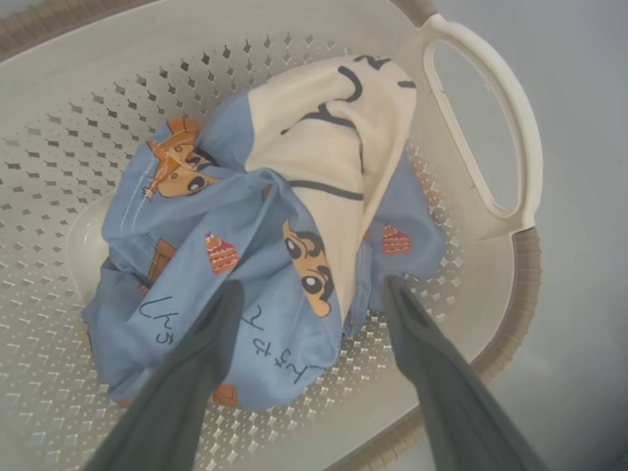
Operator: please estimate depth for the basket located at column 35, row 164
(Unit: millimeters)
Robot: Looks like 191 millimeters.
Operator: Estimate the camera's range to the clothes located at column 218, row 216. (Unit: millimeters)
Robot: Depth: 158 millimeters.
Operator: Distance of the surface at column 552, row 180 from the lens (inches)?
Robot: The camera is 12.9 inches from the surface at column 552, row 180.
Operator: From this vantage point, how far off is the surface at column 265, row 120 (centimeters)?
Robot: 13.5 centimeters from the camera.
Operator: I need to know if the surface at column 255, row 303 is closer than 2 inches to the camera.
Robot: no
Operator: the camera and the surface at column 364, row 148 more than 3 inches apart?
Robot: yes
